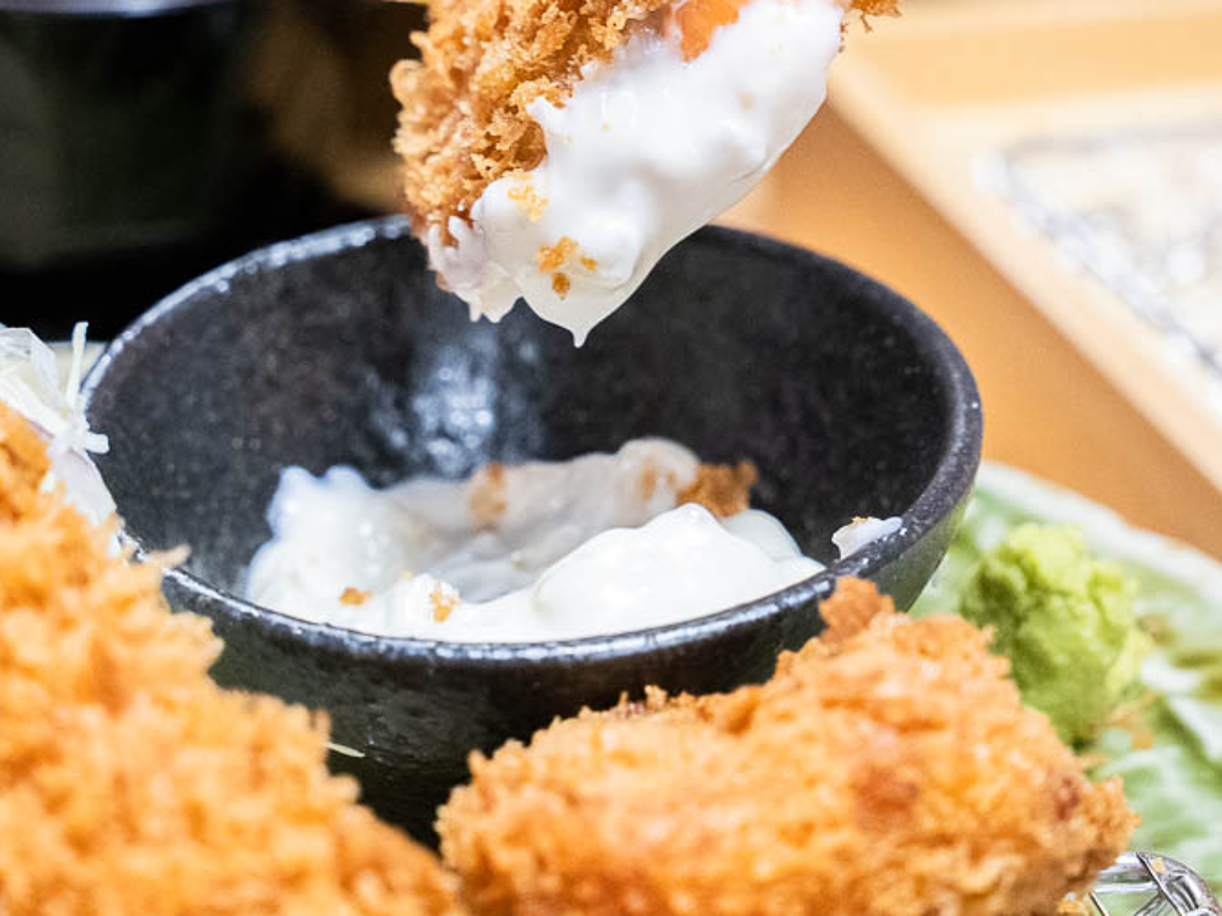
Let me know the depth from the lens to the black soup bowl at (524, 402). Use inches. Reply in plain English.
The distance between the lens and the black soup bowl at (524, 402) is 15.3 in.
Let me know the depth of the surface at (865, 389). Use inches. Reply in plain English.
The distance between the lens and the surface at (865, 389) is 14.3 in.
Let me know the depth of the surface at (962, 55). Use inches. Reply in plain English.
The distance between the lens and the surface at (962, 55) is 20.1 in.
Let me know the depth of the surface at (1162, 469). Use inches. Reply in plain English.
The distance between the lens and the surface at (1162, 469) is 16.0 in.
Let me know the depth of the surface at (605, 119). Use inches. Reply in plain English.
The distance between the lens and the surface at (605, 119) is 12.7 in.
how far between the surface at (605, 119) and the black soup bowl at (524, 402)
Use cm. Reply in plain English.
From the surface at (605, 119) to the black soup bowl at (524, 402) it is 7.4 cm.
